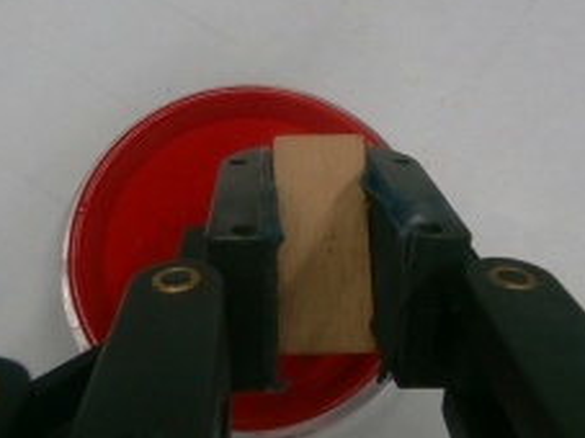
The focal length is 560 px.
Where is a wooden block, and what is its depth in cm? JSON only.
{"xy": [326, 297], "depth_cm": 9.7}
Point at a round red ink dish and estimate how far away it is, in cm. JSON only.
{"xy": [148, 189], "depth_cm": 12.4}
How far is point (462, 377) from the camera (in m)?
0.081
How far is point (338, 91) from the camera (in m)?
0.148
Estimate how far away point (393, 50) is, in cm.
15.2
